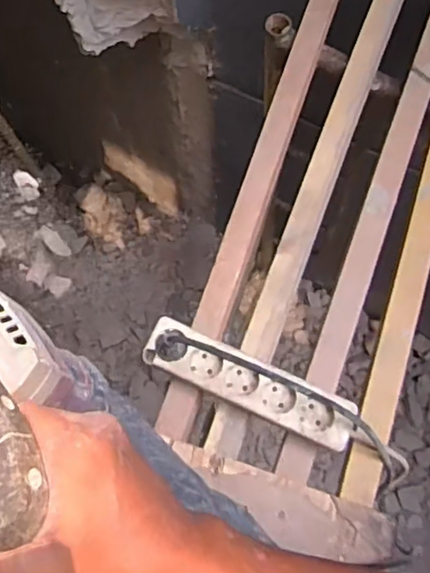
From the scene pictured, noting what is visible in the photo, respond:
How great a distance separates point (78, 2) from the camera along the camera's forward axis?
105.8 centimetres

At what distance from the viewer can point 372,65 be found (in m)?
0.865

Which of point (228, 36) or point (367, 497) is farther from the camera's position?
point (228, 36)

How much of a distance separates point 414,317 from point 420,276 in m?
0.052

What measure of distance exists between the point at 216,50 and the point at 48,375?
123.3cm

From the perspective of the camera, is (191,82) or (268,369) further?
(191,82)

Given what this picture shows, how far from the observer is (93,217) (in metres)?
2.748

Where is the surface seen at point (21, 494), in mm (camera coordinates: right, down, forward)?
(-92, 97, 295)

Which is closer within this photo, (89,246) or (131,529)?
(131,529)

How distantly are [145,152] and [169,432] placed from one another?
1.783 meters

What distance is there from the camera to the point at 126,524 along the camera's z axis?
0.316 metres

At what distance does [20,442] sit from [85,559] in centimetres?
6.3

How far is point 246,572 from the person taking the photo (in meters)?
0.342

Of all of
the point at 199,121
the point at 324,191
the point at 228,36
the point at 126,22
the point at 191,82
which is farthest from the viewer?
the point at 199,121

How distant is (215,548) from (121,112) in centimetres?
206.2

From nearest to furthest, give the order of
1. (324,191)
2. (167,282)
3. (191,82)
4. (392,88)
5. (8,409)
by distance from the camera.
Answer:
1. (8,409)
2. (324,191)
3. (392,88)
4. (191,82)
5. (167,282)

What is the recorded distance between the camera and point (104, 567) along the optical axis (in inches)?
12.10

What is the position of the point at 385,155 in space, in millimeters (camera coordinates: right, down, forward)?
(231, -180, 806)

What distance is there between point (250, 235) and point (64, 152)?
6.858 feet

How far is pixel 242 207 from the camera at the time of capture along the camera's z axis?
0.788 meters

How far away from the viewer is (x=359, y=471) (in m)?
0.703

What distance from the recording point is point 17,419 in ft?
1.039

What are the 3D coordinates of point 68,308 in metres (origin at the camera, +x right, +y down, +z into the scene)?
(-0.619, 0.086, 2.560)
